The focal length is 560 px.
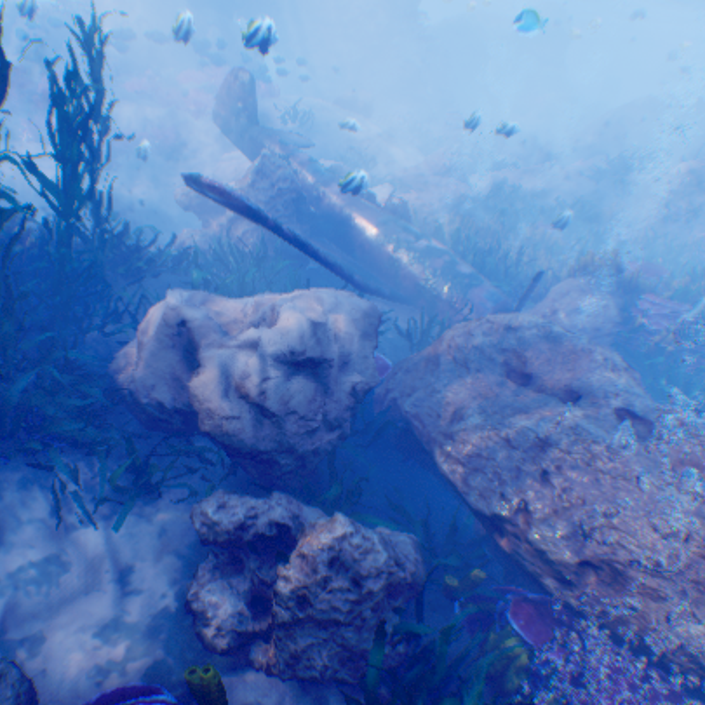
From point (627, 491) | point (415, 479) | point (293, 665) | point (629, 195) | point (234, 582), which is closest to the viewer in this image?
point (293, 665)

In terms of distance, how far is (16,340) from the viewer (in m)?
6.41

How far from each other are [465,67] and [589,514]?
4446 centimetres

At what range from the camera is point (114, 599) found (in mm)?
5252

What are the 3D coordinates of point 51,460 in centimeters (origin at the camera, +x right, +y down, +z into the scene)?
(-365, 131, 622)

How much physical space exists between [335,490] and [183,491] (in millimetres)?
1993

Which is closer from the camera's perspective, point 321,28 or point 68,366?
point 68,366

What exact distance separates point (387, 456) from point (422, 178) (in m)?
16.3

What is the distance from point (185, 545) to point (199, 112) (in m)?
21.4

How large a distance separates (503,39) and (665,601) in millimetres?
48364

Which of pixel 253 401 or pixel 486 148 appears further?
pixel 486 148

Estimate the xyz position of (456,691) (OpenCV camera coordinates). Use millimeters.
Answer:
(895, 3021, 4988)

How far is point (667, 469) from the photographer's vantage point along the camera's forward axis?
18.7 ft

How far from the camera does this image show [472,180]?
2700 cm

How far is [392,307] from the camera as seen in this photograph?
12438 mm

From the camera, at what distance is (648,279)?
15.3 metres

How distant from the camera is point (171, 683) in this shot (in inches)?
176

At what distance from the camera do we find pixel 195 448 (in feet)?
21.5

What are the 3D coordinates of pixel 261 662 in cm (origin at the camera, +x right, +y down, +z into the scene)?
(-80, 269, 464)

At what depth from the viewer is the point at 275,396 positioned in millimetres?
5938

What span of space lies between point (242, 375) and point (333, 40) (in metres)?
32.0

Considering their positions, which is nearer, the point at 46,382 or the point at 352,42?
the point at 46,382

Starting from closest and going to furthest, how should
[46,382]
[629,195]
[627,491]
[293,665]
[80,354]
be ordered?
[293,665], [627,491], [46,382], [80,354], [629,195]
